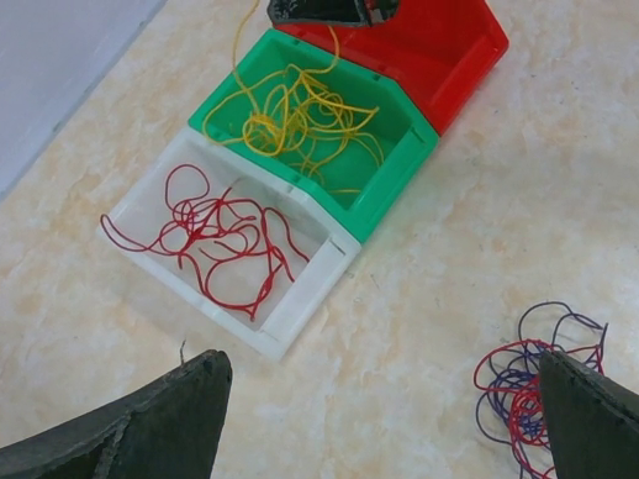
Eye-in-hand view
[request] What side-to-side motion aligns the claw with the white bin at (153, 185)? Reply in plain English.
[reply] Around 0.195 m left.
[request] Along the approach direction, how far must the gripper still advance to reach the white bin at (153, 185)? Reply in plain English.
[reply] About 0.281 m along the axis.
